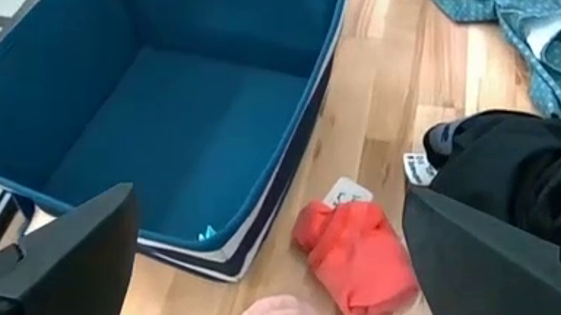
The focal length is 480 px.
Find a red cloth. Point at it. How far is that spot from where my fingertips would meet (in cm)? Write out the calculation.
Where the fingertips would meet: at (273, 217), depth: about 11.0 cm
Red cloth: at (345, 234), depth: about 36.6 cm
Forward = object depth - fingertip depth = 36.6 - 11.0 = 25.6 cm
Right of the fingertips: about 7.9 cm
Down from the fingertips: about 5.8 cm
Total distance = sqrt(forward^2 + right^2 + down^2) = sqrt(25.6^2 + 7.9^2 + 5.8^2) = 27.4 cm
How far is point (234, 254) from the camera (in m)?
0.331
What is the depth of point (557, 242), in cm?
28.6
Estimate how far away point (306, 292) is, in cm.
38.4
